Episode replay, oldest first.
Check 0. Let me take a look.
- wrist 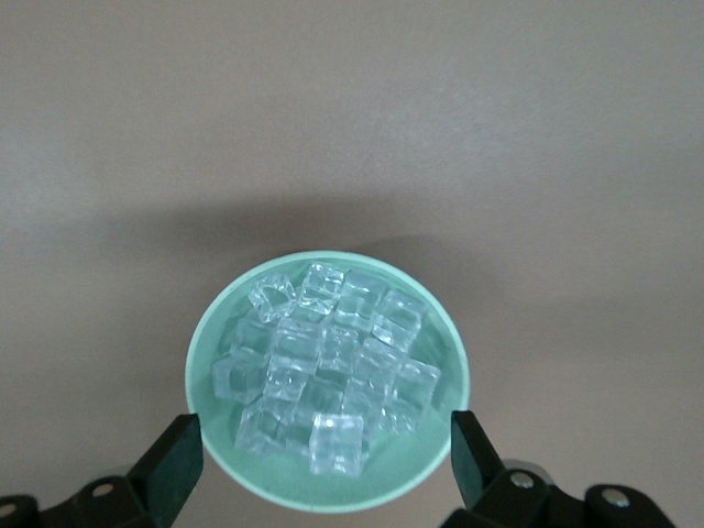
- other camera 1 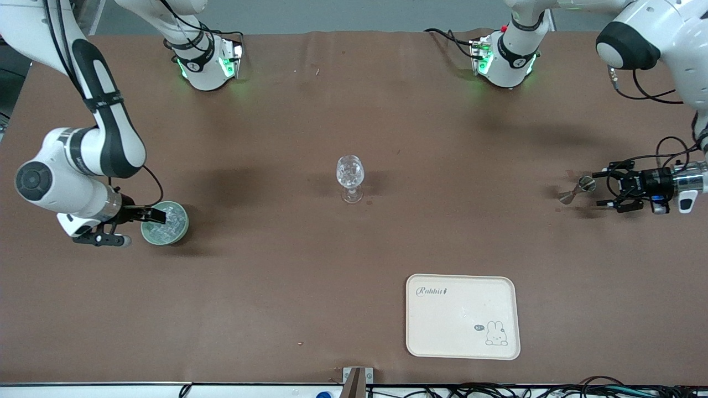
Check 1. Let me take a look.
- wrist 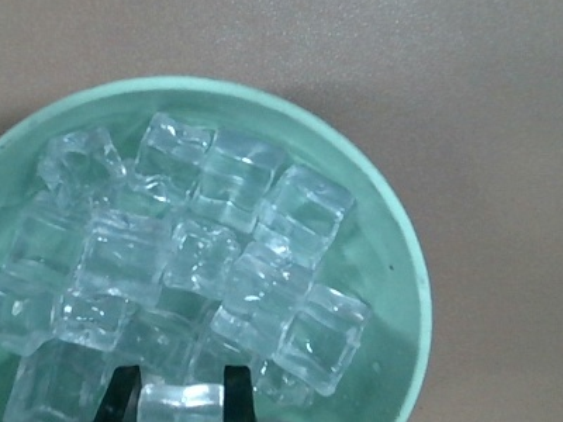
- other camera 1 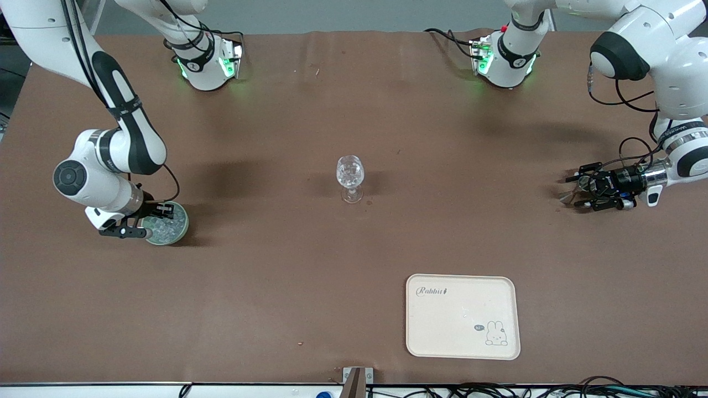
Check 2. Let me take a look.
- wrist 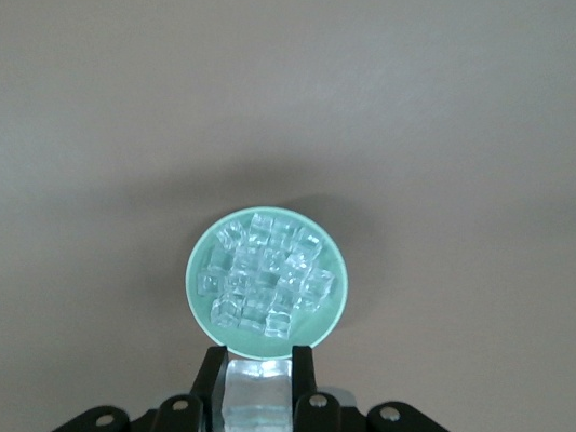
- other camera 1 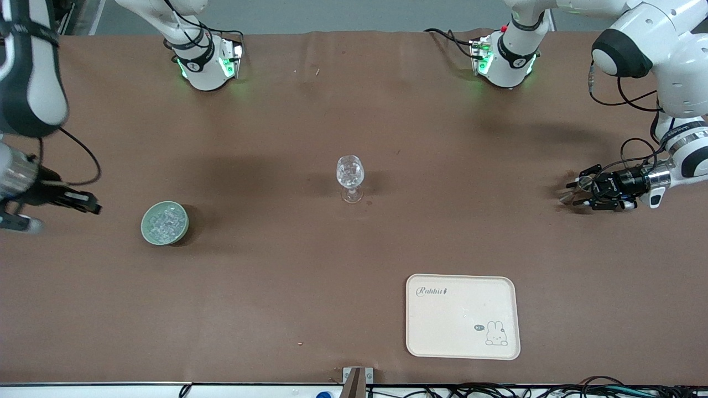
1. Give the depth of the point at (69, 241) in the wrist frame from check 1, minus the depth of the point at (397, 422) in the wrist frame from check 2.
5.2 cm.
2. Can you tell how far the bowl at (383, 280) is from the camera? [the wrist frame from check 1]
Roughly 16.0 cm.
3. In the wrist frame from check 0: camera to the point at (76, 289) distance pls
Roughly 25.2 cm.
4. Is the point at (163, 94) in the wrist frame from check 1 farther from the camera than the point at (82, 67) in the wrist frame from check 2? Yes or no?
No.
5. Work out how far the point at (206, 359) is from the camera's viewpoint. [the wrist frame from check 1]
Roughly 16.5 cm.
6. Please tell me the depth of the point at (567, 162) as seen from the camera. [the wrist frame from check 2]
Roughly 37.5 cm.
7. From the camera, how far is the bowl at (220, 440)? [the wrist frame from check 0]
Roughly 21.7 cm.
